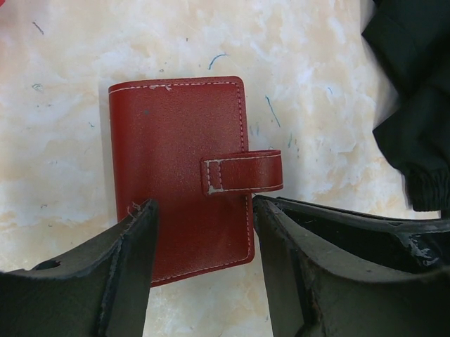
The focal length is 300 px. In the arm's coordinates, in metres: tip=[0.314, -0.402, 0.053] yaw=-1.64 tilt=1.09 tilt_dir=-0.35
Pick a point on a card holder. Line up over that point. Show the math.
Card holder: pixel (175, 154)
Going straight down, the gripper lands at: (198, 208)
Offset right in the picture ≈ -0.014 m
Offset up in the picture ≈ 0.027 m
Picture right, in the arm's axes = (cos(yaw), sin(yaw)) = (cos(-1.64), sin(-1.64)) = (-0.069, -0.998)
Picture up, in the arm's axes = (-sin(yaw), cos(yaw)) = (0.998, -0.069)
Move = offset right × picture right + offset up × picture up = -0.014 × (-0.069, -0.998) + 0.027 × (0.998, -0.069) = (0.028, 0.012) m
New position = tip + move = (0.314, -0.402) + (0.028, 0.012) = (0.342, -0.390) m
Distance to move = √(0.028² + 0.012²) = 0.030 m
Lined up before moving (within 0.02 m)? 0.030 ≥ 0.02, so no
